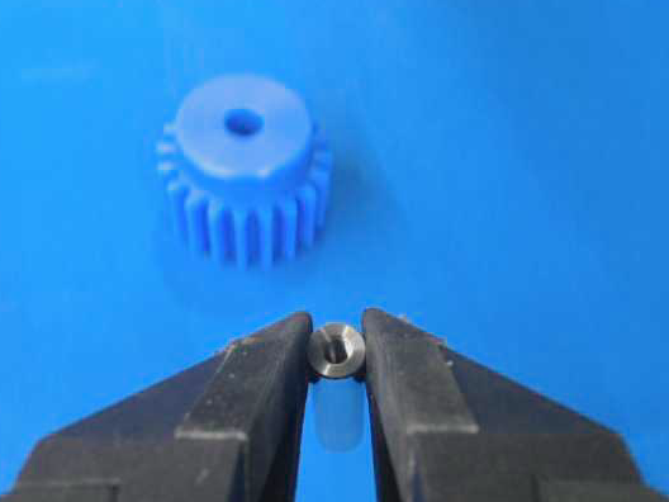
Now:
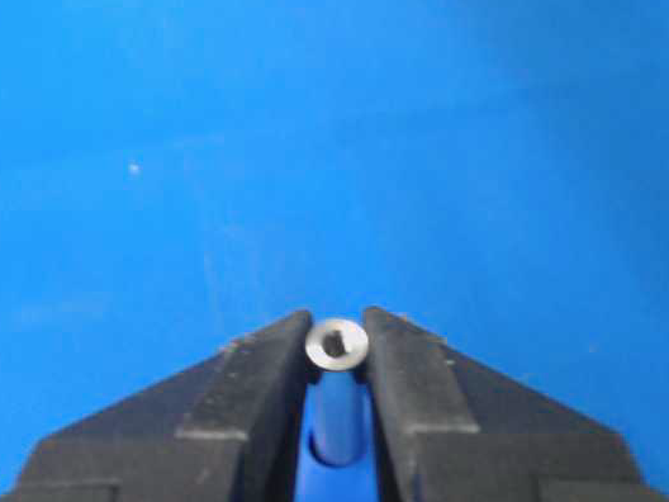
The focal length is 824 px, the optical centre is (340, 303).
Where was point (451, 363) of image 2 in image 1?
on the gripper
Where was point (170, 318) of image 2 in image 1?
[136, 96]
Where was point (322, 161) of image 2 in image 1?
[256, 6]
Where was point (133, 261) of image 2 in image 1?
[110, 60]
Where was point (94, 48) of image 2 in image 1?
out of view
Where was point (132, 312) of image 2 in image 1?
[108, 90]
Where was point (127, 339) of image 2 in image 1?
[104, 106]
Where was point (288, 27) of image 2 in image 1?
out of view
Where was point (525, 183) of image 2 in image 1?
[404, 30]
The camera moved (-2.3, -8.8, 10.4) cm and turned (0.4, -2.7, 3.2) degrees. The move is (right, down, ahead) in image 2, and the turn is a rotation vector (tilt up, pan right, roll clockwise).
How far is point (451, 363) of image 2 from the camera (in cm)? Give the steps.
Same point in image 1: it moves with the camera, so can't triangulate
Depth by eye ~ 11.4 cm
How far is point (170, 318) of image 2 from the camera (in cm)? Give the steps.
Same point in image 1: (136, 96)
Lens distortion: small
Corrected for the turn = (136, 96) rotated by (-0.4, 2.7, -3.2) degrees = (166, 115)
Parallax in y = 115 - 318 = -203 px
Pixels from centre = 115 - 303 = -188 px
Depth = (focal length * move down - pixels from centre * move ahead) / parallax = (824 * (-8.8) - (-188) * 10.4) / (-203) = (-7251.2 - (-1955.2)) / (-203) = -5296 / (-203) = 26.1 cm
